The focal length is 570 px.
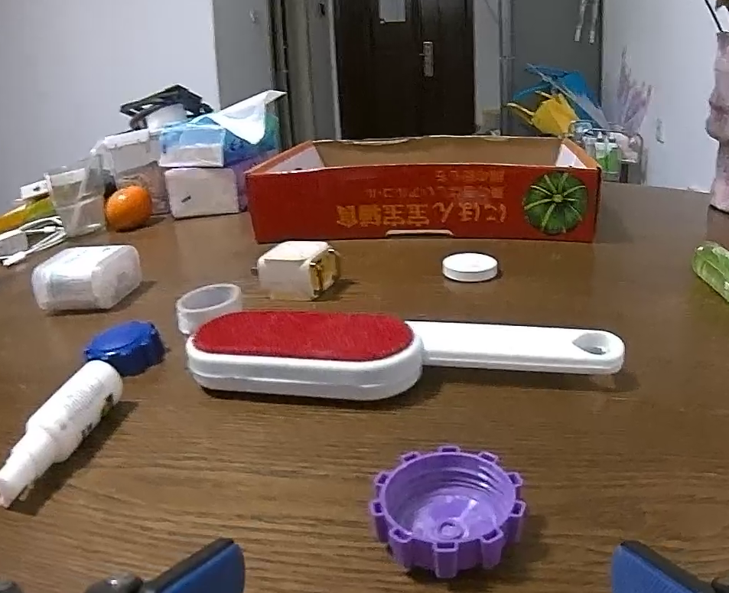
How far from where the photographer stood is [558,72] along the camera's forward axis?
2615mm

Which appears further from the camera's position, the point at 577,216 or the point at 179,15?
the point at 179,15

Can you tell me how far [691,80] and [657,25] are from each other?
47.5 centimetres

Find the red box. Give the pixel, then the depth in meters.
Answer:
[426,201], 0.508 meters

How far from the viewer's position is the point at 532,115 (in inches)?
108.55

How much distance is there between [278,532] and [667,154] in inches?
76.57

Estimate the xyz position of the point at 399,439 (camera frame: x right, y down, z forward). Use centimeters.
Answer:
(1.6, 6.5, 25.2)

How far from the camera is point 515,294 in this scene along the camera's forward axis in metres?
0.395

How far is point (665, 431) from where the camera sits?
23.7cm

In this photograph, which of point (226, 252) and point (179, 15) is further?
point (179, 15)

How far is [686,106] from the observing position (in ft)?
4.942

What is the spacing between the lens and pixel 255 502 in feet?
0.729

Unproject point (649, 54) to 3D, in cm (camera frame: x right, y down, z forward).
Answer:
(104.3, -99.4, 187.4)

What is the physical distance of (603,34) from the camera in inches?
105.35

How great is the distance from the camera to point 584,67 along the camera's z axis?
9.298 feet

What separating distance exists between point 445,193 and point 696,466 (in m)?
0.341

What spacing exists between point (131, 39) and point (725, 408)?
3.265 m

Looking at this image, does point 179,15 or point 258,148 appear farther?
point 179,15
